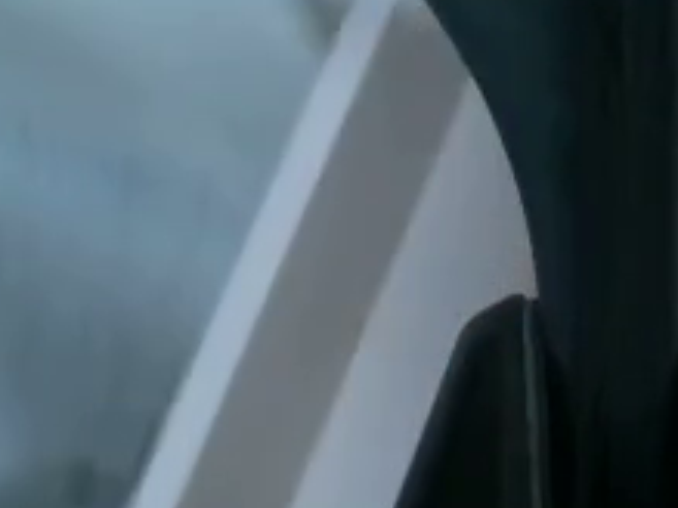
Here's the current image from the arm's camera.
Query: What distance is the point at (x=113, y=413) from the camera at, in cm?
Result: 93.1 centimeters
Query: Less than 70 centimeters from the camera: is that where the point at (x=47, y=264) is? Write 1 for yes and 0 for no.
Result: 0
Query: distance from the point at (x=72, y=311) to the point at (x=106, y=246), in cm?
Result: 6.6 centimeters
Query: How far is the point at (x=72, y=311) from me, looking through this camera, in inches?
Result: 37.9 inches
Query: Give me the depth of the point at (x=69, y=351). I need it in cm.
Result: 95.7 centimeters
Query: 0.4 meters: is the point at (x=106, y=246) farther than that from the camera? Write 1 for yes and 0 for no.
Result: 1
